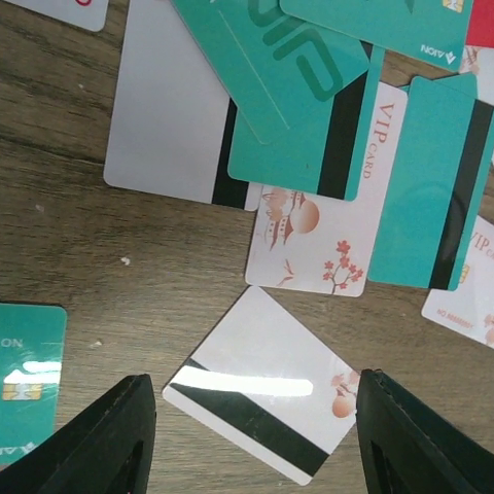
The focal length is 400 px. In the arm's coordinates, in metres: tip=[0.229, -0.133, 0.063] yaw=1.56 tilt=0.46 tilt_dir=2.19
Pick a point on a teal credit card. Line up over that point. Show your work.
Teal credit card: pixel (281, 66)
Where the gripper would land: (198, 321)
Offset right in the picture ≈ 0.032 m
Offset up in the picture ≈ 0.089 m
Picture right, in the arm's axes = (cos(yaw), sin(yaw)) = (cos(1.56), sin(1.56)) = (0.011, 1.000)
Picture up, in the arm's axes = (-sin(yaw), cos(yaw)) = (-1.000, 0.011)
Move = offset right × picture right + offset up × picture up = 0.032 × (0.011, 1.000) + 0.089 × (-1.000, 0.011) = (-0.089, 0.033) m
New position = tip + move = (0.229, -0.133) + (-0.089, 0.033) = (0.140, -0.100) m
Distance to move = √((-0.089)² + 0.033²) = 0.095 m
Lined up already (within 0.02 m)? 0.095 ≥ 0.02, so no
